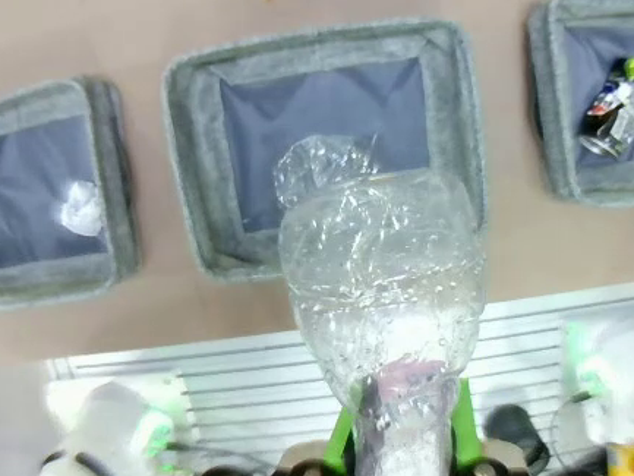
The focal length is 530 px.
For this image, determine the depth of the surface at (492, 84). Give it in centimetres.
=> Approximately 52.9 centimetres.
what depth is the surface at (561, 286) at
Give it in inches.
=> I'd estimate 22.5 inches.
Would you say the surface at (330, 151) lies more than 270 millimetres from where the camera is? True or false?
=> True.
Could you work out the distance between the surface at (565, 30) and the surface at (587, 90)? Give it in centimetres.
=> About 7.1 centimetres apart.
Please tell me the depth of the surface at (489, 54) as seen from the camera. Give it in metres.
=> 0.523 metres or so.
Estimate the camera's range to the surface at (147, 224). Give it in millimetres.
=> It's 580 millimetres away.
